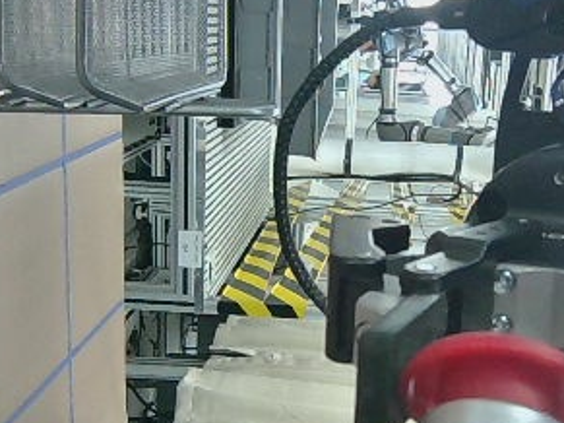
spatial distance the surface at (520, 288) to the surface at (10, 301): 791 mm
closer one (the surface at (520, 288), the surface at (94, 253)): The surface at (520, 288)
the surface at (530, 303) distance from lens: 222 mm
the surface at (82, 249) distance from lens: 1153 mm
